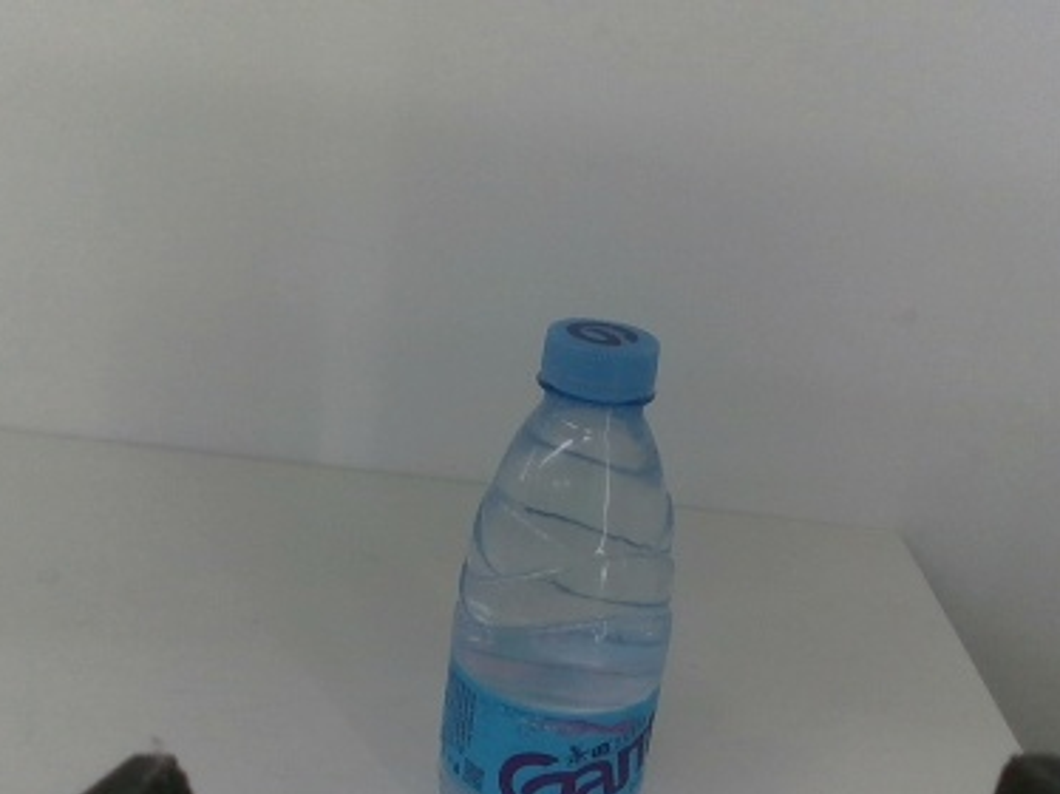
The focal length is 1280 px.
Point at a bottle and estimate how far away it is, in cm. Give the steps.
Location: (559, 653)
Endpoints: (460, 578), (670, 610)
Size in the image = √((670 - 460)² + (610 - 578)²) = 212 px
True size ≈ 6.3 cm
Depth = focal length · true size / size in the image = 1280 · 6.3 / 212 = 38.0 cm
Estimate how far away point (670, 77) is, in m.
0.564
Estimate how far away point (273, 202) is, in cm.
59.0
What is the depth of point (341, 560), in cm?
56.8
